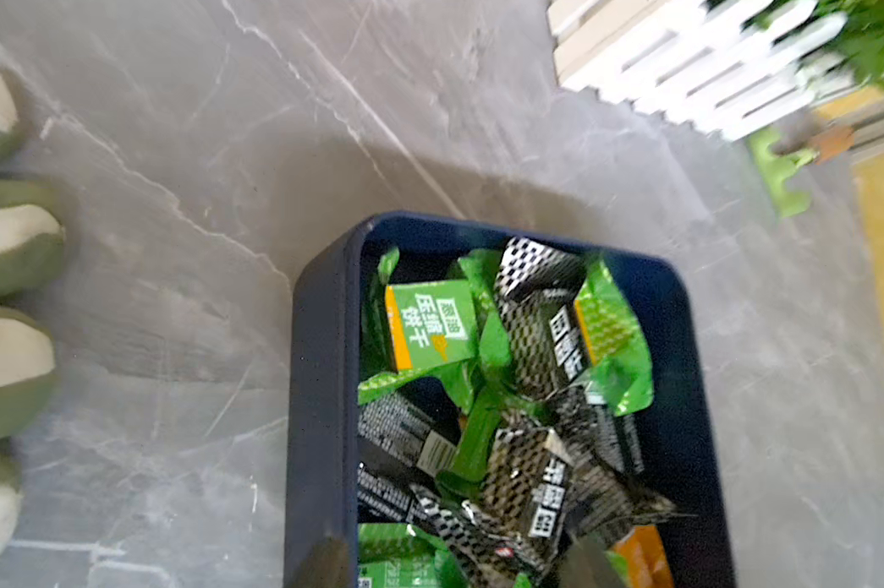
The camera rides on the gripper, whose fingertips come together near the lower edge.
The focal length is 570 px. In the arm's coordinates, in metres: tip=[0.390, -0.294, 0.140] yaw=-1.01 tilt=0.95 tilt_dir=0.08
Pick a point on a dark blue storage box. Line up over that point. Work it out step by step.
Dark blue storage box: at (323, 374)
Where the gripper would land: (238, 514)
Gap right in the image ≈ 0.015 m
Gap up in the image ≈ 0.043 m
Image right, in the arm's axes = (cos(yaw), sin(yaw)) = (cos(-1.01), sin(-1.01)) = (0.532, -0.847)
Image up, in the arm's axes = (-sin(yaw), cos(yaw)) = (0.847, 0.532)
Move = gap right * image right + gap up * image up = 0.015 * (0.532, -0.847) + 0.043 * (0.847, 0.532) = (0.044, 0.010) m
Target = tip + move = (0.390, -0.294) + (0.044, 0.010) = (0.434, -0.284) m
Length of the move = sqrt(0.044^2 + 0.010^2) = 0.045 m
Lined up before moving (within 0.02 m)? 0.045 >= 0.02, so no
